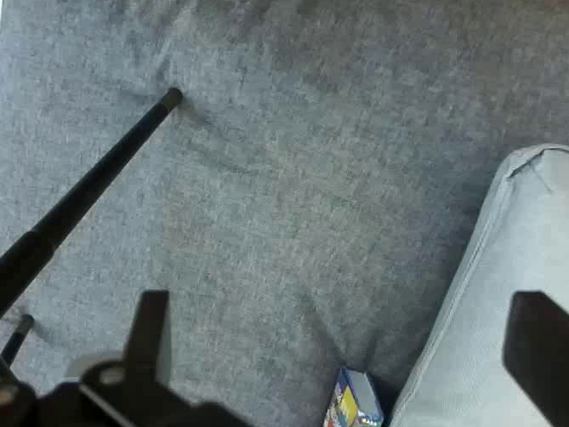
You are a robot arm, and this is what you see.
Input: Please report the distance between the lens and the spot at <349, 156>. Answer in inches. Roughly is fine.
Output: 30 in
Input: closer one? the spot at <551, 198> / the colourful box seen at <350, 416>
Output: The spot at <551, 198>
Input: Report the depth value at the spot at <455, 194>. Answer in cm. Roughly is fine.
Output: 76 cm
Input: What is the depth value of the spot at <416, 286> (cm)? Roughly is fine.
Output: 79 cm
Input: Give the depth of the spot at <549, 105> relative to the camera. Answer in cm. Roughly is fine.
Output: 75 cm
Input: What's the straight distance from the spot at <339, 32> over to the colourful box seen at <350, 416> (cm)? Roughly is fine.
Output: 47 cm
